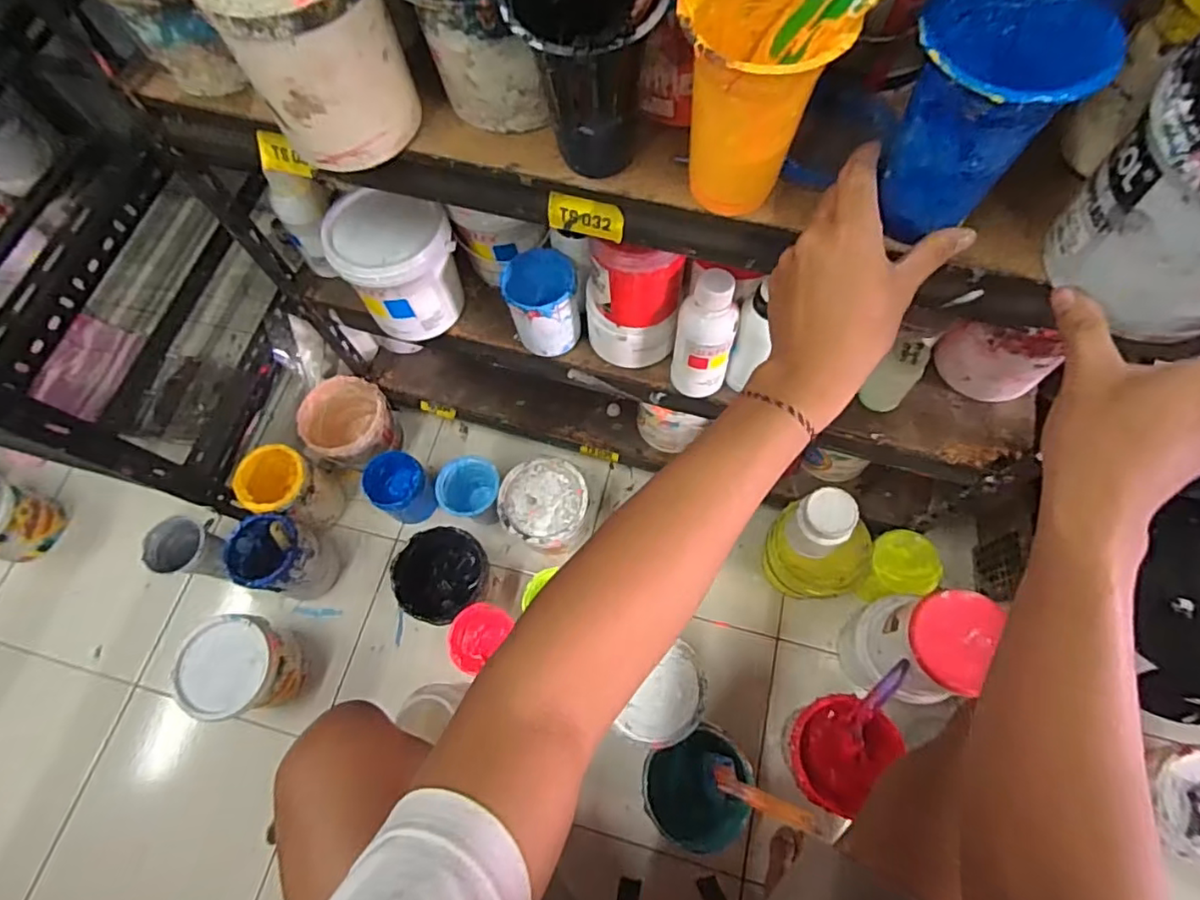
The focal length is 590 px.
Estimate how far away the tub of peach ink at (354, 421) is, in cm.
95.6
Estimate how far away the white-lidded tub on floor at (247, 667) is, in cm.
82.0
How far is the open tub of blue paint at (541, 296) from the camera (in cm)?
63.3
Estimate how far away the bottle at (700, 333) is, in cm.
58.9
